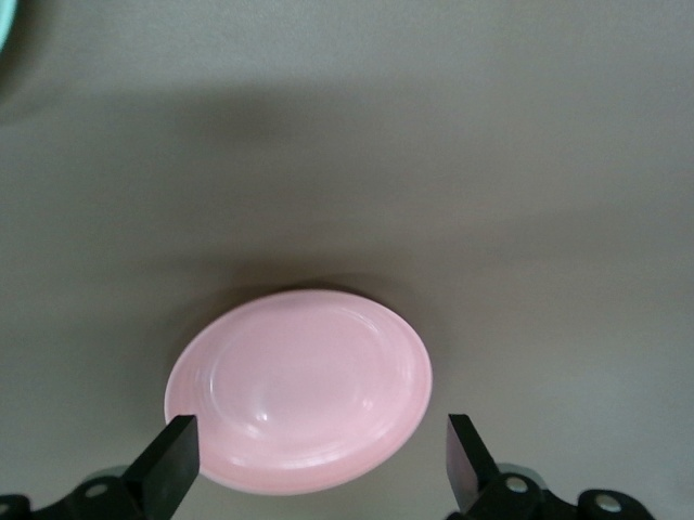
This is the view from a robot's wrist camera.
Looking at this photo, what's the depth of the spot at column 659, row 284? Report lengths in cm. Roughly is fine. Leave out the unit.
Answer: 37
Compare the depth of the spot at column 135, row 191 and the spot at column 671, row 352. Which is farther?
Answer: spot at column 671, row 352
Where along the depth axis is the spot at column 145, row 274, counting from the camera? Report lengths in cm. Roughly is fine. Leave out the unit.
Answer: 27
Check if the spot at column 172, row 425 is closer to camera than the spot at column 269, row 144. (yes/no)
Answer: yes
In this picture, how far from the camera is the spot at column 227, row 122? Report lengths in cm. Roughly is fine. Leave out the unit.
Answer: 24
